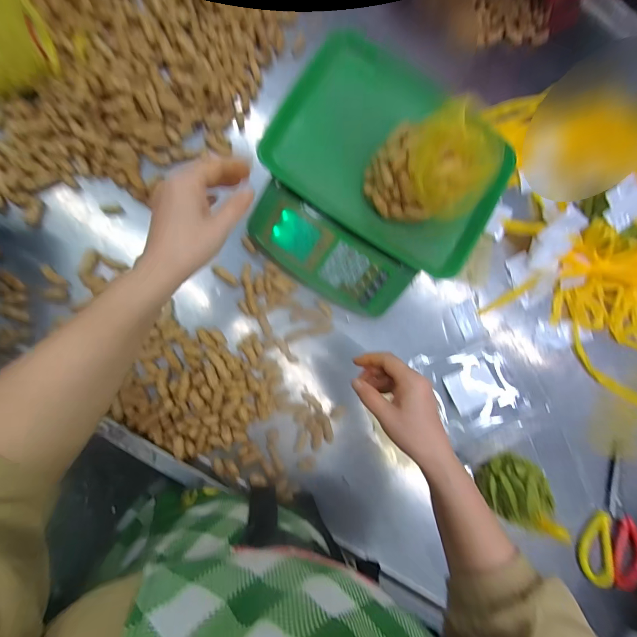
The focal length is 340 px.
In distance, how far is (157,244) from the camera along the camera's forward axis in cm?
26.9

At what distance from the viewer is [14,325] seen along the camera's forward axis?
0.432 m

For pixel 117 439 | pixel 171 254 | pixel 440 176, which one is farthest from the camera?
pixel 117 439

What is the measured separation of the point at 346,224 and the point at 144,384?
13.53 inches

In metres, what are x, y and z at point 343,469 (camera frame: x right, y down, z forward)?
(0.037, 0.226, 0.505)

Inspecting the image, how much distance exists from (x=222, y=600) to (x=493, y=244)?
1.865 feet

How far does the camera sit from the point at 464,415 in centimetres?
51.9

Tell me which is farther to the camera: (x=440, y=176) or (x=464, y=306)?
(x=464, y=306)

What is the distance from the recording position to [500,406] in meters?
0.523

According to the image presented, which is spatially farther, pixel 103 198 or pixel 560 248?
pixel 560 248

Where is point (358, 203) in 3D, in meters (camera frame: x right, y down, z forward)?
(0.051, -0.146, 0.428)

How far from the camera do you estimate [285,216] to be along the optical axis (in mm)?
450

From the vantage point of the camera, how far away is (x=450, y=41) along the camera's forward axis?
0.587m

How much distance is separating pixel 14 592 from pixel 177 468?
256 millimetres

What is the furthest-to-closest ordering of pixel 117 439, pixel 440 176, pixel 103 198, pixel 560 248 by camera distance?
pixel 560 248, pixel 103 198, pixel 117 439, pixel 440 176

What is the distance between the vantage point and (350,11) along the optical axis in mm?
561

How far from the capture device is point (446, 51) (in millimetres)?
596

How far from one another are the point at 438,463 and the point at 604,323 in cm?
47.5

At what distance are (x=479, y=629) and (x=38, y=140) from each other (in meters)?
0.713

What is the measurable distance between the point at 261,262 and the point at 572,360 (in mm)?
539

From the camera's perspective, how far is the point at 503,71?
0.594m

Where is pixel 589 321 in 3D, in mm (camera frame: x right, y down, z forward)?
(464, 5, 576)
